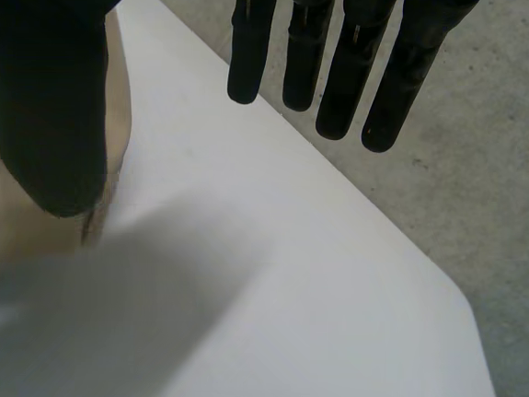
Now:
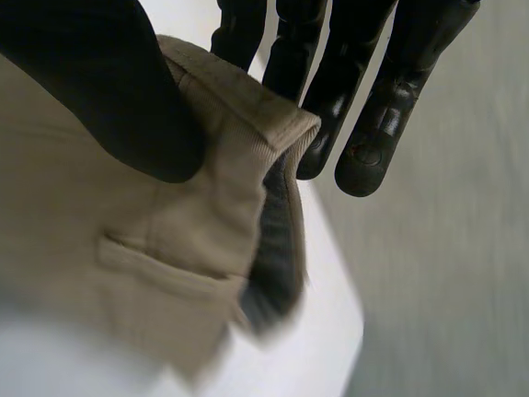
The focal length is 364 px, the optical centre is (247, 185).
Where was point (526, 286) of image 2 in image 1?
out of view
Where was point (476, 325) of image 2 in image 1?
out of view
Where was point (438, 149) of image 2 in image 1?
[468, 121]
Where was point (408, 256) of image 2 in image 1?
[485, 231]
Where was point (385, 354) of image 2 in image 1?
[506, 338]
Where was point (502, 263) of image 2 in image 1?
out of view
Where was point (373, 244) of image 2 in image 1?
[444, 234]
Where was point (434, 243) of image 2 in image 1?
[505, 209]
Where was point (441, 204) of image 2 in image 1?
[494, 170]
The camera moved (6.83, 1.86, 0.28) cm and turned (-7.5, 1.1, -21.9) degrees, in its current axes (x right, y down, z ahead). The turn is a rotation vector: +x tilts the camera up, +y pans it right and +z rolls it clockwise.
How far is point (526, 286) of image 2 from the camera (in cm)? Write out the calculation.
Same point in image 1: out of view, so can't triangulate
Estimated depth ≈ 55.9 cm
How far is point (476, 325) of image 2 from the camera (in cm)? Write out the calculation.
Same point in image 1: out of view, so can't triangulate
Estimated depth ≈ 60.9 cm
